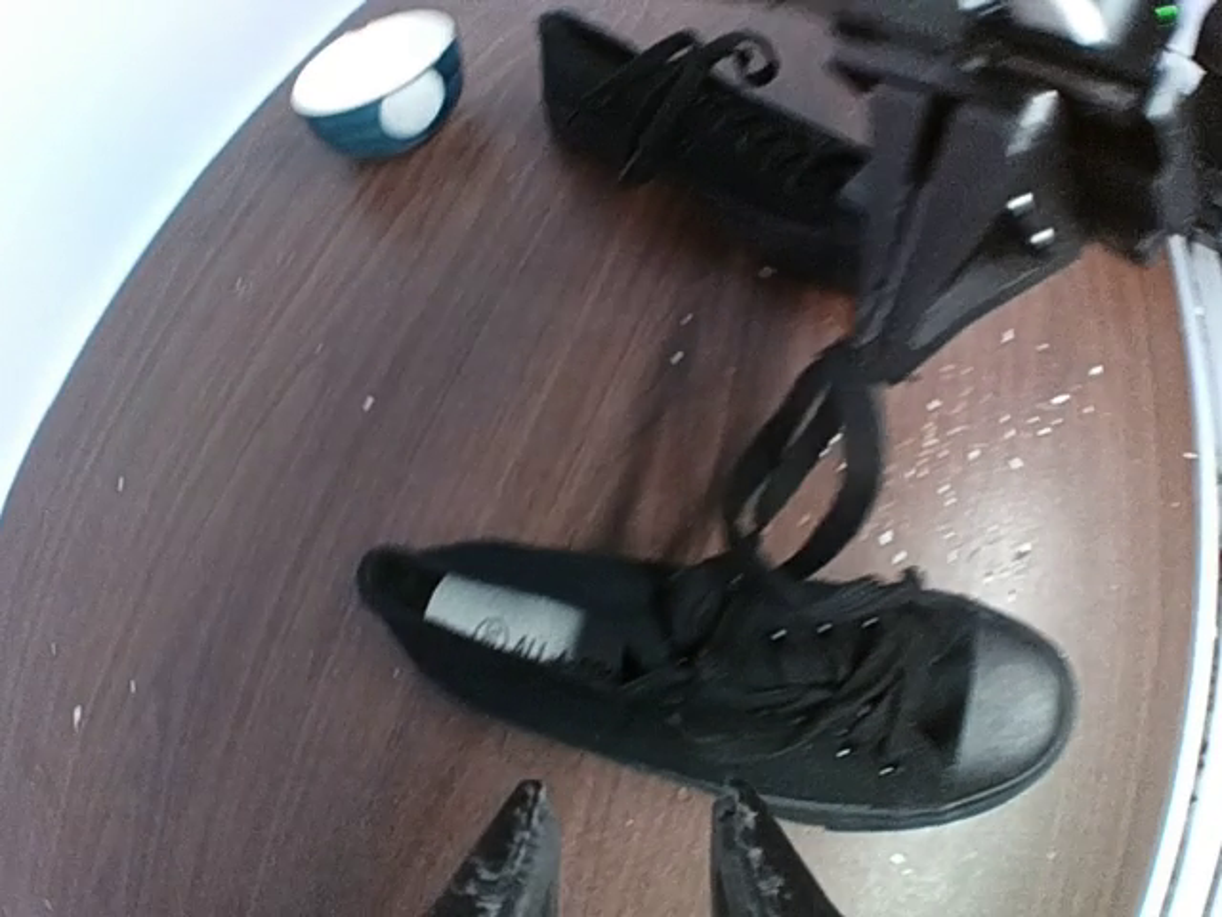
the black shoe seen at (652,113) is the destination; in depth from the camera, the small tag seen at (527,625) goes farther
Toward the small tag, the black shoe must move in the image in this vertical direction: down.
